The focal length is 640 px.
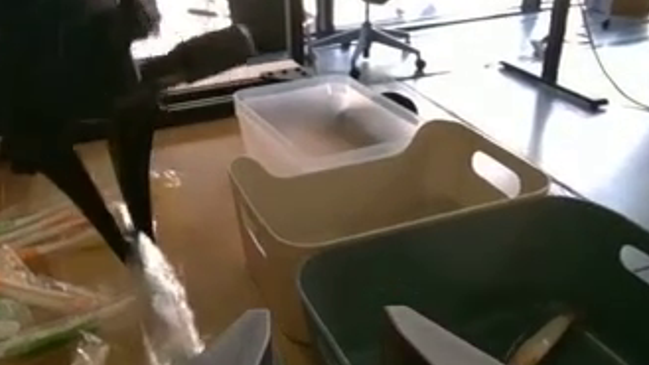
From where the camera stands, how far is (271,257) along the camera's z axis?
0.389 m

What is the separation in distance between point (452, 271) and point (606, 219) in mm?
95

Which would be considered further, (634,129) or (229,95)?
(634,129)

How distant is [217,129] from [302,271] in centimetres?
41.9

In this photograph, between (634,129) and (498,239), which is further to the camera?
(634,129)

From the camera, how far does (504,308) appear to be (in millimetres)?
426

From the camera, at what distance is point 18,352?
0.384m

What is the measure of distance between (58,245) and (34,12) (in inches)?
11.02

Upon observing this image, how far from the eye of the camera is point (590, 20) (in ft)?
14.323

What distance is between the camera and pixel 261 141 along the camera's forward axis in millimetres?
587

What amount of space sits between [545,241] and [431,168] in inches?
5.57

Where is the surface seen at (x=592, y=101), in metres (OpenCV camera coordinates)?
(1.246, -0.372, 3.113)

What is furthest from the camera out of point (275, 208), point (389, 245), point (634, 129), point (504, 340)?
point (634, 129)

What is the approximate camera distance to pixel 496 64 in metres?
3.705

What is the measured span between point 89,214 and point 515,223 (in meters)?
0.257

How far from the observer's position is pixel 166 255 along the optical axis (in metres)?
0.499

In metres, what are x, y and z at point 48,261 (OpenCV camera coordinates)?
(-0.219, 0.062, 0.488)

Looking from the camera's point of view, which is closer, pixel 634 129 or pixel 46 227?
pixel 46 227

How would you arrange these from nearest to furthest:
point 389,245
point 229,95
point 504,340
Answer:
point 389,245 → point 504,340 → point 229,95

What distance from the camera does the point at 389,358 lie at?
9.7 centimetres

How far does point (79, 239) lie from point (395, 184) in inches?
10.38

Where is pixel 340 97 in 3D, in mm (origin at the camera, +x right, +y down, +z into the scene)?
(16, -90, 695)

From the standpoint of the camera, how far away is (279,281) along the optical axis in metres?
0.397
